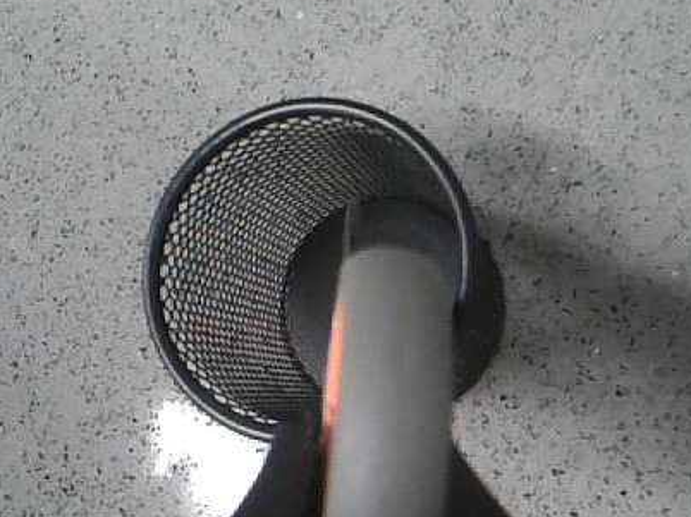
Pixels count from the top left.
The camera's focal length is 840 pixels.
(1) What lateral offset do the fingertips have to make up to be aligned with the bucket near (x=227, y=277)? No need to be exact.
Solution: Left by 4 cm
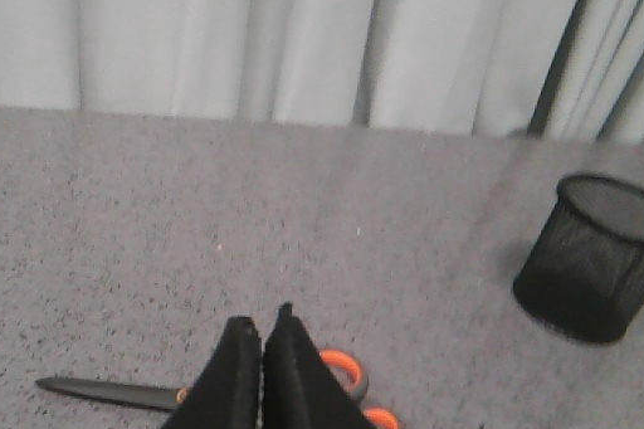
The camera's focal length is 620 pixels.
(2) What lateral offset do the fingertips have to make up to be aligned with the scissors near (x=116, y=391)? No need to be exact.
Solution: Left by 8 cm
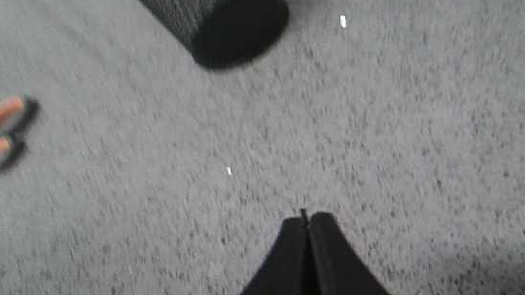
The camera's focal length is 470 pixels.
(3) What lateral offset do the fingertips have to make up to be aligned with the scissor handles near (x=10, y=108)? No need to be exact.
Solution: Left by 26 cm
